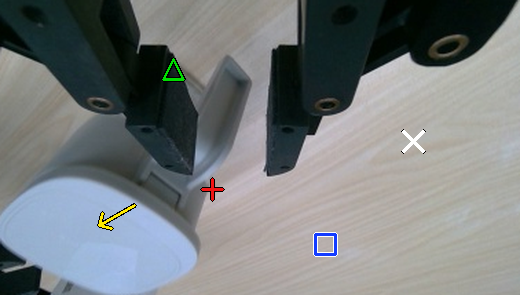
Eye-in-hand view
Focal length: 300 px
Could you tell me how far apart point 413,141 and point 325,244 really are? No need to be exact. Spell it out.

Fourteen centimetres

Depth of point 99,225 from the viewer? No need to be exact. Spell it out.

Twelve centimetres

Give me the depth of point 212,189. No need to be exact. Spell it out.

Twenty-seven centimetres

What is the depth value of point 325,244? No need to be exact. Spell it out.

Thirty centimetres

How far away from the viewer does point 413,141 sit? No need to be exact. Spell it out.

Twenty-two centimetres

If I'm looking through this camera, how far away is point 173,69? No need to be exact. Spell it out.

Nine centimetres

